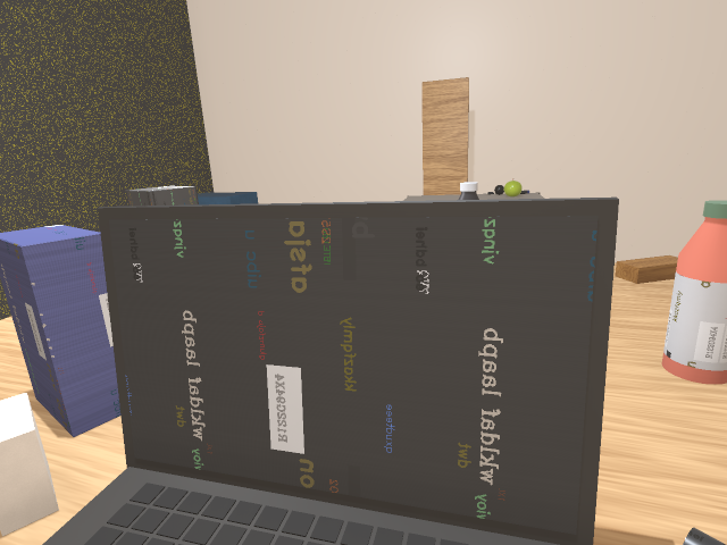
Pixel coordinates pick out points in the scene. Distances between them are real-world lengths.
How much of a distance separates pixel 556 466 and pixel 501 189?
1722 mm

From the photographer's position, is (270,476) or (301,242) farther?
(270,476)

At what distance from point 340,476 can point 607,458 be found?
20.7cm

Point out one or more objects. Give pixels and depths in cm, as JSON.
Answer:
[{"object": "block", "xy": [648, 269], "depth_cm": 70.7}, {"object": "box", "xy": [63, 321], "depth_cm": 36.7}]

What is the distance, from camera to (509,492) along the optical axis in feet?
0.82

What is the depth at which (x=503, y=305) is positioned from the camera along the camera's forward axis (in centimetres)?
23.4

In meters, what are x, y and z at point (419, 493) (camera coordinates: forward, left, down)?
(0.265, -0.035, 0.136)

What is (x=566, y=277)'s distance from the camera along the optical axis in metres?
0.22

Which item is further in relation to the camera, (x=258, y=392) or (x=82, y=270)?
(x=82, y=270)

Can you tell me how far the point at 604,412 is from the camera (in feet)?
1.25

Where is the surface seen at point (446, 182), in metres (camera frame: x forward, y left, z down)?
(2.865, -0.555, -0.601)

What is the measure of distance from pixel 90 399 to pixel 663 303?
723 millimetres

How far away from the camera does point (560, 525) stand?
0.24m

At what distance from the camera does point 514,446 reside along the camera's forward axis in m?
0.24

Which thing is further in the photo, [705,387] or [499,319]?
[705,387]

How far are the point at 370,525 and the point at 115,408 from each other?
28.2cm

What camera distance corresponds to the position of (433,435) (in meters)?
0.26

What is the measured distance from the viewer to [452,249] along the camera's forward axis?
237 mm
